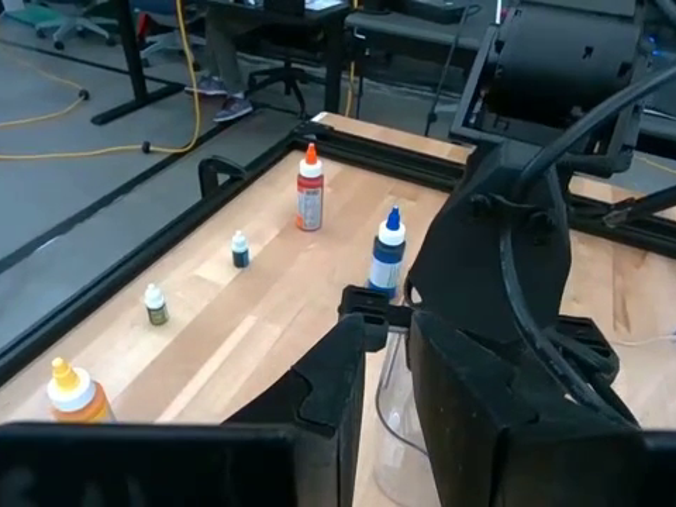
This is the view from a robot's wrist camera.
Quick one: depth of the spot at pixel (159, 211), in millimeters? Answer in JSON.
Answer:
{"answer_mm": 2083}
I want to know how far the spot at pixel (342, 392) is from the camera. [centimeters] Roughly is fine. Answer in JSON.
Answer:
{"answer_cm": 7}
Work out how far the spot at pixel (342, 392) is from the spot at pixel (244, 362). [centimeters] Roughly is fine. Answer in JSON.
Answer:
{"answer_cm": 41}
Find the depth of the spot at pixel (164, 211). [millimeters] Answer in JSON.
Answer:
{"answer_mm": 2086}
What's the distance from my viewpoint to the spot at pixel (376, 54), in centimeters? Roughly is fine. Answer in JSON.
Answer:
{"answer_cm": 116}
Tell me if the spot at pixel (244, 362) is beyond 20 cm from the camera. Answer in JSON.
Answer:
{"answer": true}
